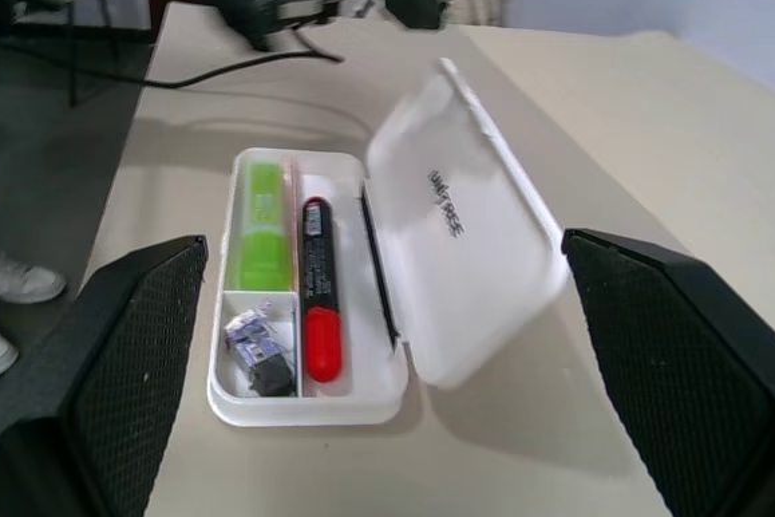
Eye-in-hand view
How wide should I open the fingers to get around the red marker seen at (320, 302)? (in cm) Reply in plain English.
I'd estimate 1.8 centimeters.

